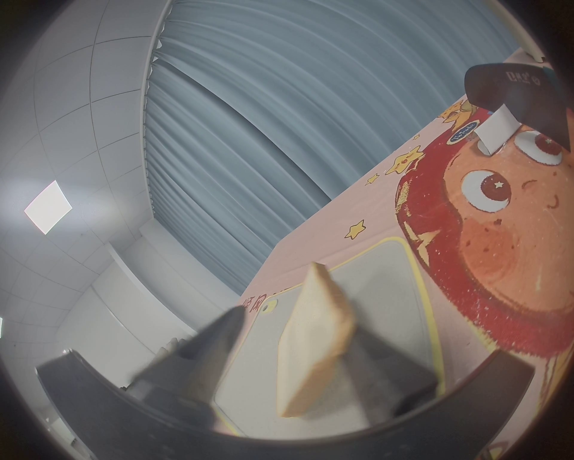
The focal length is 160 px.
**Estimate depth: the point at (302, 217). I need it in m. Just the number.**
1.16

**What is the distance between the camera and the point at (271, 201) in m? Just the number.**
1.21

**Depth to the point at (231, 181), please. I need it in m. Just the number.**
1.26

